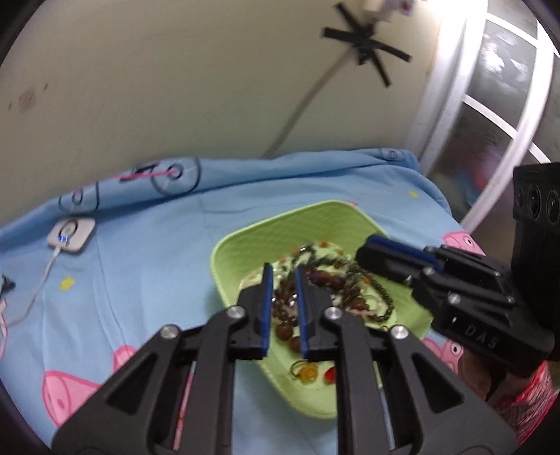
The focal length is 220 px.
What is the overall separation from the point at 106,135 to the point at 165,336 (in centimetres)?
26.5

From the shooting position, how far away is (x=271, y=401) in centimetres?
13.2

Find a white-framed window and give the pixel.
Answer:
[497,116]

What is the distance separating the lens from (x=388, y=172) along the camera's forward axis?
0.392m

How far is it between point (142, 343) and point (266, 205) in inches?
8.88

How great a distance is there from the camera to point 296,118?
0.312 meters

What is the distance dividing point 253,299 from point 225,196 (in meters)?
0.212

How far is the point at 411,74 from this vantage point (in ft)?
1.058

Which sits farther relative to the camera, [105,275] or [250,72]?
[250,72]

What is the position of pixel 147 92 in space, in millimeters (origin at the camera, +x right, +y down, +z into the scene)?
(-160, -153, 184)

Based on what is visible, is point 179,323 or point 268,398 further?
point 179,323

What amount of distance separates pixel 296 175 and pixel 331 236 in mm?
120

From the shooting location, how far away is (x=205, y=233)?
9.63 inches

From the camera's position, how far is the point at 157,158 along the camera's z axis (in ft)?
0.823

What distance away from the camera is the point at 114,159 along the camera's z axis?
0.705 feet

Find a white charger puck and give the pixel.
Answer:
(72, 233)

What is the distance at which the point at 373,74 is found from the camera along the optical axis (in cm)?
29.7

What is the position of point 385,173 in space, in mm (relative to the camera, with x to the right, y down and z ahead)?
(206, -97, 389)

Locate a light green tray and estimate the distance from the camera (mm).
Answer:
(245, 242), 196 mm

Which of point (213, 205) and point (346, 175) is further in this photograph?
point (346, 175)
